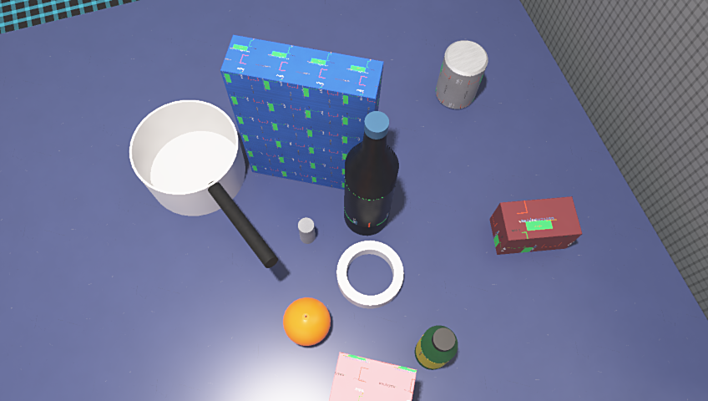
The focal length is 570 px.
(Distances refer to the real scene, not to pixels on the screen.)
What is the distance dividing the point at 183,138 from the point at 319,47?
31.4 centimetres

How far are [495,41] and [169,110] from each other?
629mm

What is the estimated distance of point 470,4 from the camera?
1161mm

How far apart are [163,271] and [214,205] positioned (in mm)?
134

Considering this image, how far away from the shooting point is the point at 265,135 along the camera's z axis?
868mm

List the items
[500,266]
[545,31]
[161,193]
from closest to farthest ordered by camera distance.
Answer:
[161,193] → [500,266] → [545,31]

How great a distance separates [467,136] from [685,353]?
491 mm

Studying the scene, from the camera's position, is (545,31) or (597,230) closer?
(597,230)

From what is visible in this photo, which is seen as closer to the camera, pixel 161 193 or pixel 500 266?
pixel 161 193

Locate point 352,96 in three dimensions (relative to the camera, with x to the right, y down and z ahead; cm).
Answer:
(-0.2, -13.1, 72.6)

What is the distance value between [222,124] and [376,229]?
1.041 ft

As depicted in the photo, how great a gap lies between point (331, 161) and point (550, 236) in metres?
0.36

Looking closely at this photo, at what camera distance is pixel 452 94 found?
3.346 feet

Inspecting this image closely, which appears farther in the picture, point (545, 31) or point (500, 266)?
point (545, 31)

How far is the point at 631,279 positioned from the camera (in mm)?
939

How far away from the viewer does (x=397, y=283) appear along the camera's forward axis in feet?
2.96

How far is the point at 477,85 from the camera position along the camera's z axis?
3.300ft

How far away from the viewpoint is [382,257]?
940mm

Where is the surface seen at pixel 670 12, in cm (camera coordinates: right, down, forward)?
(48.9, -29.0, 88.9)

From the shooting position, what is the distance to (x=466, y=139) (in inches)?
40.77

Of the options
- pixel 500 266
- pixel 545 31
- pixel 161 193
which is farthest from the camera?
pixel 545 31

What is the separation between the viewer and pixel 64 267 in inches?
36.39

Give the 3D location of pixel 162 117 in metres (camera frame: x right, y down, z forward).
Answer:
(-0.319, -0.138, 0.956)
